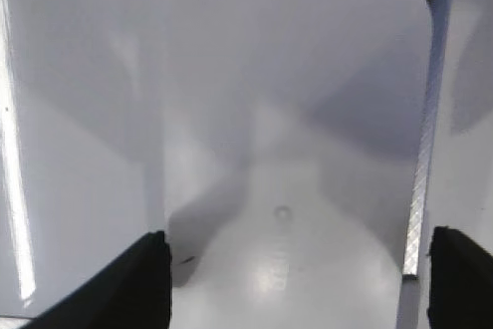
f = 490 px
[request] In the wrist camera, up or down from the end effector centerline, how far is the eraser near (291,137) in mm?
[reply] Up: 30 millimeters
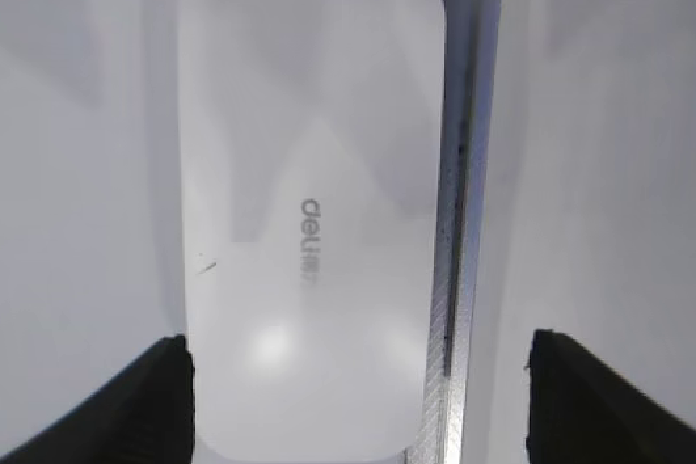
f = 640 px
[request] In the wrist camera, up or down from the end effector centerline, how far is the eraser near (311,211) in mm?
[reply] Up: 9 millimeters
